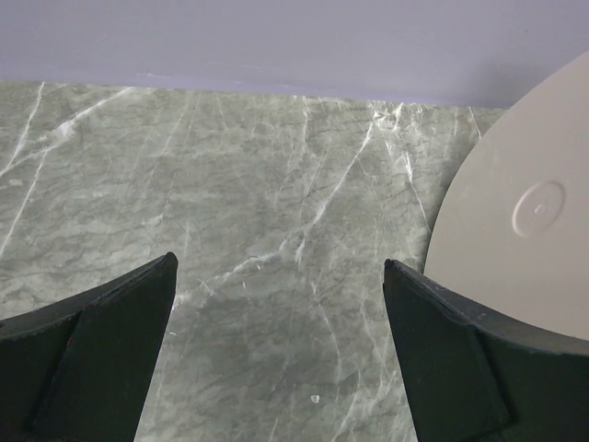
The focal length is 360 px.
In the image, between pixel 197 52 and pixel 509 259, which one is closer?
pixel 509 259

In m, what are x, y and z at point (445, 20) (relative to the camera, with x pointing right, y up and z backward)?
(0.125, 0.166, -0.292)

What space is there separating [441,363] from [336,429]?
0.769ft

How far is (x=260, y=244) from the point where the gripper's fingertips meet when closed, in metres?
0.16

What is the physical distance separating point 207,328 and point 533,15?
1.199 feet

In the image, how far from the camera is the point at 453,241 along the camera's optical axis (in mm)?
304

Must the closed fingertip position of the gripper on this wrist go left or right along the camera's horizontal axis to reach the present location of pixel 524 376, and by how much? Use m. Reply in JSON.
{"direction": "right", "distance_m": 0.044}

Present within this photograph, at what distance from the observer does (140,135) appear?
30.4 cm

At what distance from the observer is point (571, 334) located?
18.5cm

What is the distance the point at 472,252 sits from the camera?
278 mm

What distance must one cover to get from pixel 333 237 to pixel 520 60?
0.827 ft

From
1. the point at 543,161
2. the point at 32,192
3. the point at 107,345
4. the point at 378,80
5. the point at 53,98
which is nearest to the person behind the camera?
the point at 107,345

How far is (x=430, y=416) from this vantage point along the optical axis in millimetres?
99

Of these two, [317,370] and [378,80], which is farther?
[378,80]

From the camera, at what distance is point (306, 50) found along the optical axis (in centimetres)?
31.1

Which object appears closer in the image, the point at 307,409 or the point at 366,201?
the point at 307,409

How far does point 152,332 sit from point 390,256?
0.25m

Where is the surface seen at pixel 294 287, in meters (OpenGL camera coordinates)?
(0.001, -0.055, -0.306)

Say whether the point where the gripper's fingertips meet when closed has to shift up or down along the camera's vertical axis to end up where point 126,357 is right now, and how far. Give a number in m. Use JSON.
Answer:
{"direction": "down", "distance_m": 0.022}

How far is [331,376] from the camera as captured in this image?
0.30 metres

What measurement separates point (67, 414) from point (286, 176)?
0.874 feet

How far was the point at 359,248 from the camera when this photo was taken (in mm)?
328

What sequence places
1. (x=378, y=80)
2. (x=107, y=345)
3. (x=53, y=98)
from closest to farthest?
(x=107, y=345)
(x=53, y=98)
(x=378, y=80)

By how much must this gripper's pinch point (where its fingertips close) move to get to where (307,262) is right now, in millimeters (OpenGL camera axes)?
(19, -17, -165)

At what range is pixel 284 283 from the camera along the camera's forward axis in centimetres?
30.5

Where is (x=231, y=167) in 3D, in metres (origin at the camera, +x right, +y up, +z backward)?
(-0.054, 0.049, -0.317)
